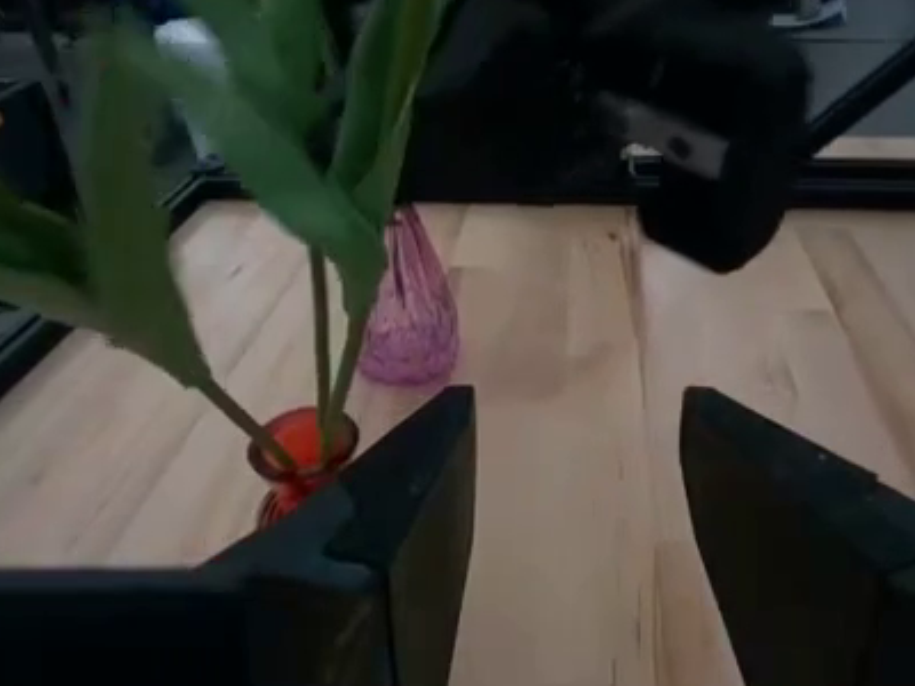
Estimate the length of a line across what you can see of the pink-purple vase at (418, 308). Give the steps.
Actual size: about 8.8 cm
Edge pixels: (403, 384), (432, 243)
Size in pixels = sqrt((432 - 403)^2 + (384 - 243)^2) = 144 px
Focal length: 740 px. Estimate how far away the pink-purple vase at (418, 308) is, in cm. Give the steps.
Depth = focal length * actual size / size in pixels = 740 * 8.8 / 144 = 45.2 cm
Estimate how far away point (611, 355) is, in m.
0.478
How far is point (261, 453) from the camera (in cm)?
25.8
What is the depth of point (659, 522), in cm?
36.2
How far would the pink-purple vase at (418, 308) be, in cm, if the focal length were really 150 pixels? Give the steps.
Depth = focal length * actual size / size in pixels = 150 * 8.8 / 144 = 9.2 cm
